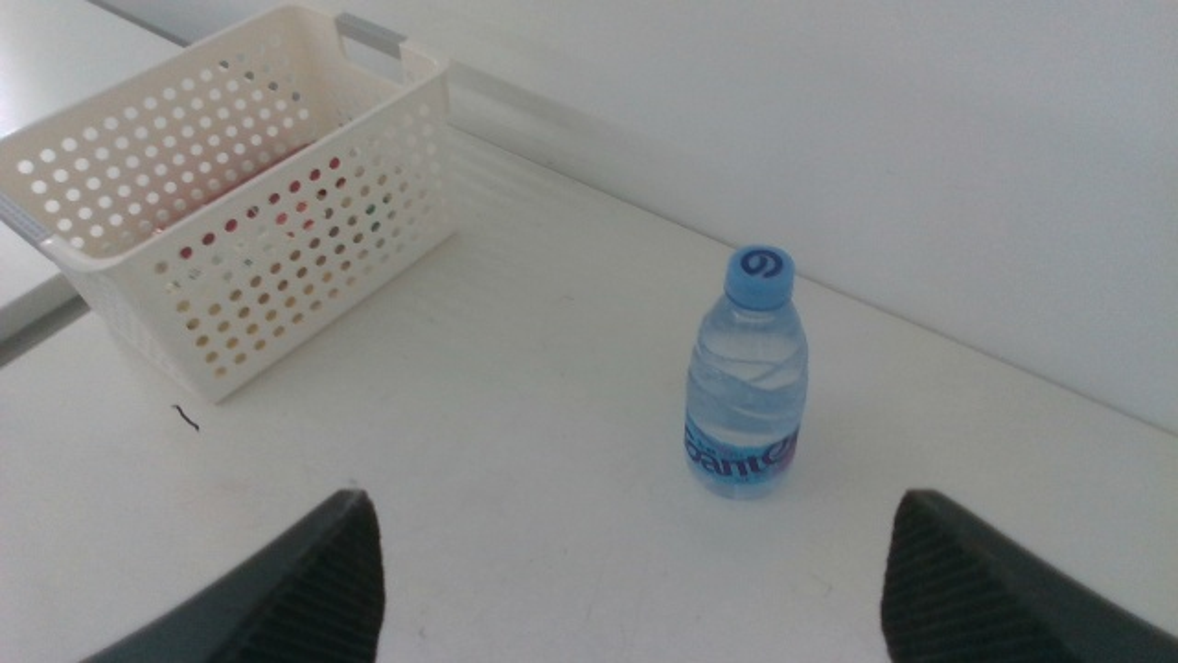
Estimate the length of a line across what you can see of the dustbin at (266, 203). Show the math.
Actual size: about 21.4 cm
Opposite edges: (167, 62), (343, 312)
Size in pixels = sqrt((343 - 167)^2 + (312 - 62)^2) = 306 px
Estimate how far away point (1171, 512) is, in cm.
47.4
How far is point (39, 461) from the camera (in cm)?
53.9
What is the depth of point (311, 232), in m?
0.54
